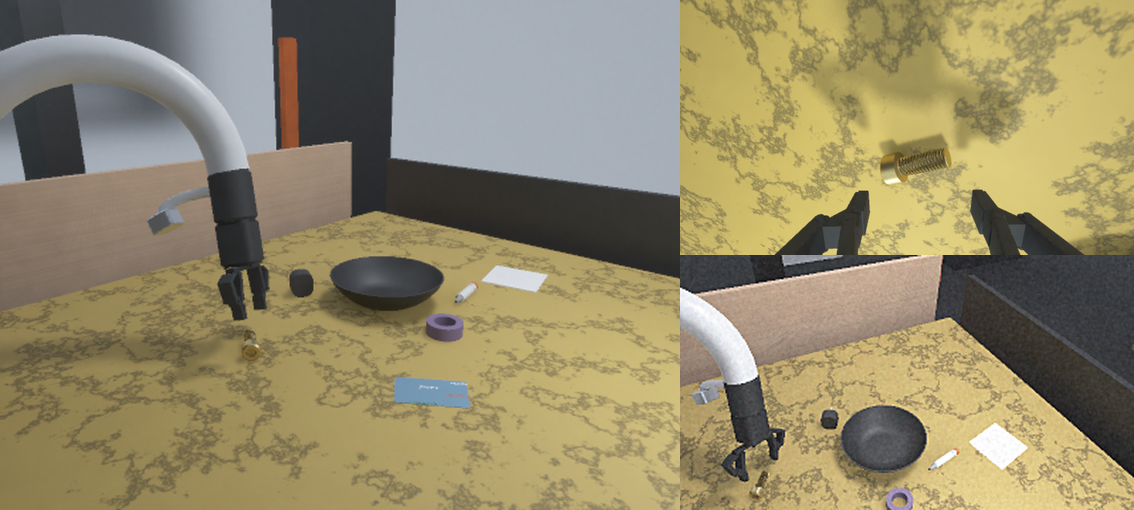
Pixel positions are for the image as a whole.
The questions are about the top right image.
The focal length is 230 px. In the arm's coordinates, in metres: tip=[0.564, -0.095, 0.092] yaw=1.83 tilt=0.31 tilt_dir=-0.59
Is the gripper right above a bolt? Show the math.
Bolt: at (913, 164)
Where the gripper would land: (928, 167)
Gap right in the image ≈ -0.012 m
Gap up in the image ≈ 0.002 m
Image right, in the arm's axes = (cos(yaw), sin(yaw)) = (cos(1.83), sin(1.83)) = (-0.256, 0.967)
Image up, in the arm's axes = (-sin(yaw), cos(yaw)) = (-0.967, -0.256)
Move = gap right × image right + gap up × image up = -0.012 × (-0.256, 0.967) + 0.002 × (-0.967, -0.256) = (0.001, -0.012) m
New position = tip + move = (0.564, -0.095) + (0.001, -0.012) = (0.565, -0.107) m
Distance to move = √(0.001² + (-0.012)²) = 0.012 m
Lined up (within 0.02 m)? 0.012 < 0.02, so yes
